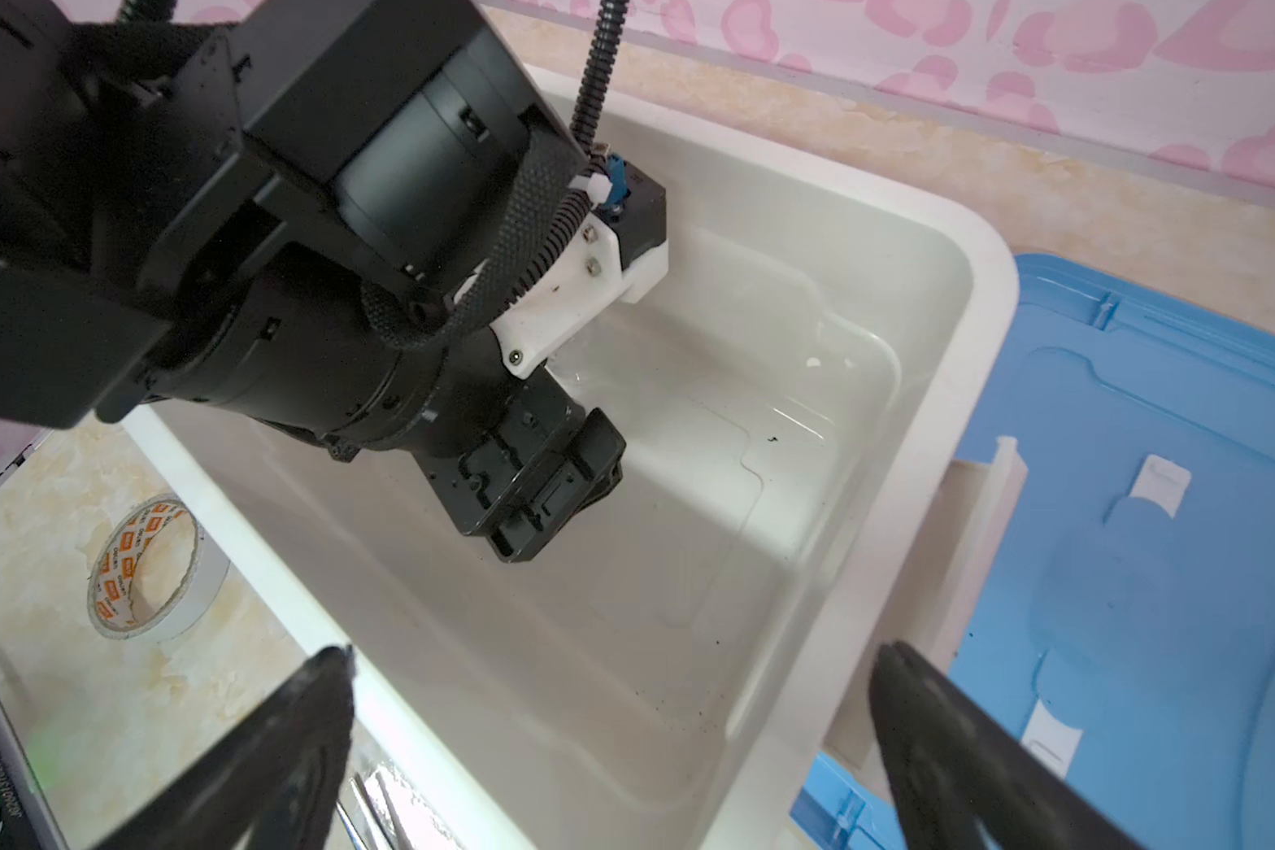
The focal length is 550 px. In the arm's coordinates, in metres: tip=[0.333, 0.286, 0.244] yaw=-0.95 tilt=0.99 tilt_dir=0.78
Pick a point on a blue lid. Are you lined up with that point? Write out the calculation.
Blue lid: pixel (1185, 508)
Spot straight below the gripper: (702, 682)
Error right in the image ≈ 0.250 m
Error up in the image ≈ 0.071 m
Image right, in the arm's axes = (cos(yaw), sin(yaw)) = (cos(-0.95), sin(-0.95)) = (0.582, -0.813)
Image up, in the arm's axes = (-sin(yaw), cos(yaw)) = (0.813, 0.582)
Move = error right · image right + error up · image up = 0.250 · (0.582, -0.813) + 0.071 · (0.813, 0.582) = (0.203, -0.162) m
Target = tip + move = (0.333, 0.286) + (0.203, -0.162) = (0.536, 0.124) m
Length of the move = √(0.203² + (-0.162)²) = 0.260 m
Lined up (within 0.02 m)? 0.260 ≥ 0.02, so no
